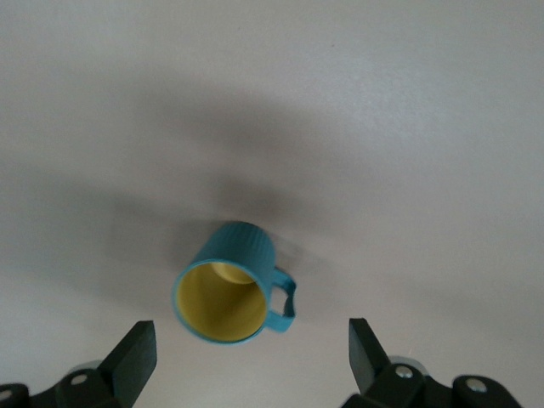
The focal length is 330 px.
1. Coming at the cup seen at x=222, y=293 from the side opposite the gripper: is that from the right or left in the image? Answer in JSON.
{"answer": "left"}
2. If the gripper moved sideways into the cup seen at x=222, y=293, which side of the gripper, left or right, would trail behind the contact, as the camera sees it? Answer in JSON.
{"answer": "right"}
